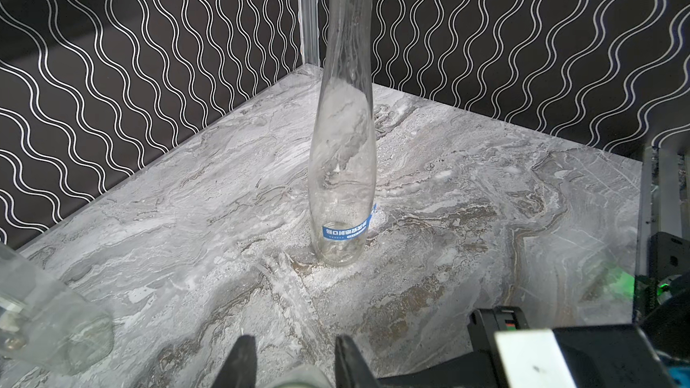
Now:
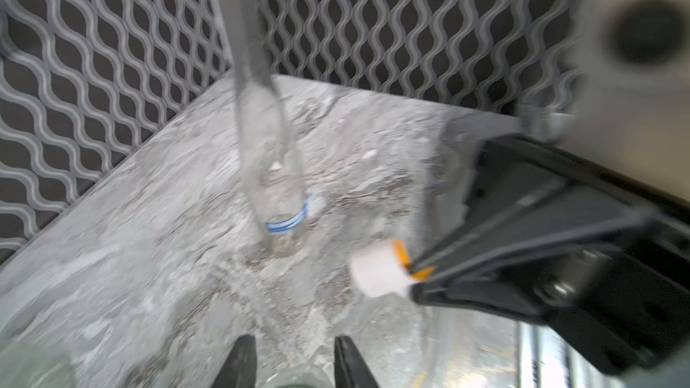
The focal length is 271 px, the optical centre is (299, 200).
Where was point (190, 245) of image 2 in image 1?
[239, 233]
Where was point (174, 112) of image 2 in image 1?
[242, 99]
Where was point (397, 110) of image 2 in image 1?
[482, 132]
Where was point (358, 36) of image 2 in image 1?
[448, 44]
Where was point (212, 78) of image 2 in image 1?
[284, 72]
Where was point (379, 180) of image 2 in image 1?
[453, 205]
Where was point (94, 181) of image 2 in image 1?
[161, 153]
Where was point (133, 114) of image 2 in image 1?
[206, 96]
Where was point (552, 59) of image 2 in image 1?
out of view
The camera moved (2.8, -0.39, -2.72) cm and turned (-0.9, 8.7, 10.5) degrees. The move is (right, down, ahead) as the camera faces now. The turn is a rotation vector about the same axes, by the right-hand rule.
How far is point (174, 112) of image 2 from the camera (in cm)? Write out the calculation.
Same point in image 1: (242, 99)
Lens distortion: small
Without the rotation = (242, 99) rotated by (0.9, -8.7, -10.5) degrees = (178, 106)
Shift in y = 106 - 112 = -6 px, too small to triangulate
Depth by eye ≈ 69.9 cm
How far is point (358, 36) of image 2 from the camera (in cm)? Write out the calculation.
Same point in image 1: (448, 44)
Lens distortion: small, but non-square pixels can throw off triangulation
Depth by eye ≈ 62.9 cm
